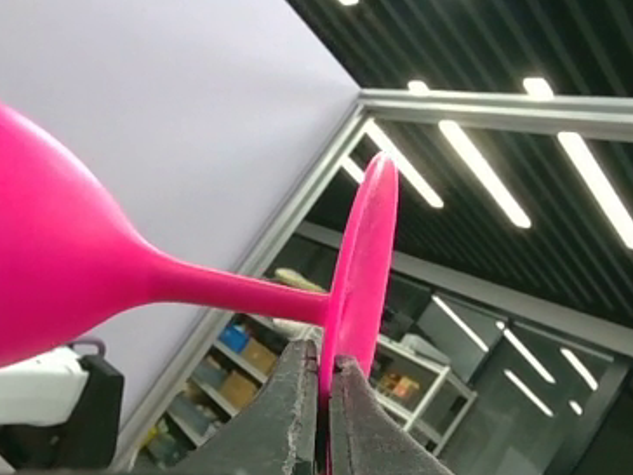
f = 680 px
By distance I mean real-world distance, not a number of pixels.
pixel (526, 461) / pixel (607, 321) distance	108 cm
pixel (242, 93) distance from pixel (555, 442)	413 cm
pixel (459, 204) → pixel (360, 28) length	157 cm
